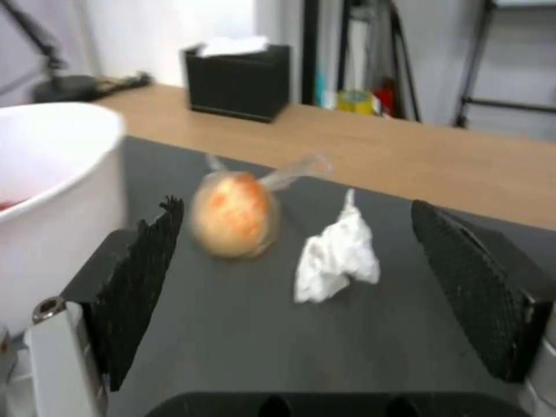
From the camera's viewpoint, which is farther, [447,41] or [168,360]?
[447,41]

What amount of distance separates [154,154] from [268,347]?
368 mm

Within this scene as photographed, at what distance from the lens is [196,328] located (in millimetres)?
248

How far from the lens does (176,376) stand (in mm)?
219

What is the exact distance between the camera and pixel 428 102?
2566 millimetres

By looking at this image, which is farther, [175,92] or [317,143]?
[175,92]

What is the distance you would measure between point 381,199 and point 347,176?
0.207 ft

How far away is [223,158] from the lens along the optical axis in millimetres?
479

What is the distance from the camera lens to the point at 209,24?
65.2 cm

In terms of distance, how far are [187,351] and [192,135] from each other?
0.38 metres

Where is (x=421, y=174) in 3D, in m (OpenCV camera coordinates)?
(0.220, -0.037, 0.434)

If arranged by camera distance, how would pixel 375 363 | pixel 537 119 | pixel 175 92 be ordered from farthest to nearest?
1. pixel 537 119
2. pixel 175 92
3. pixel 375 363

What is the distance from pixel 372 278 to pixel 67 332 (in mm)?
247

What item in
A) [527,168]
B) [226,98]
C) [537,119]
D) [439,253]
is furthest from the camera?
[537,119]

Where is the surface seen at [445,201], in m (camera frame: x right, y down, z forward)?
(0.225, -0.005, 0.379)

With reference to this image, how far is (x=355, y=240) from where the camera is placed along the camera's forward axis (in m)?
0.26

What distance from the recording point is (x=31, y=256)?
8.23 inches

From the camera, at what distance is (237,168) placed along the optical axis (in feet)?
1.49

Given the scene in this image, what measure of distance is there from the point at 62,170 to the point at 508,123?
2982mm

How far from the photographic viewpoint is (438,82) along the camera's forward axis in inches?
97.52

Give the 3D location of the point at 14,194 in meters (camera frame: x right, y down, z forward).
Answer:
(-0.317, -0.010, 0.337)

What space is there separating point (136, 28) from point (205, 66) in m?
0.30

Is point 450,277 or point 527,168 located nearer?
point 450,277
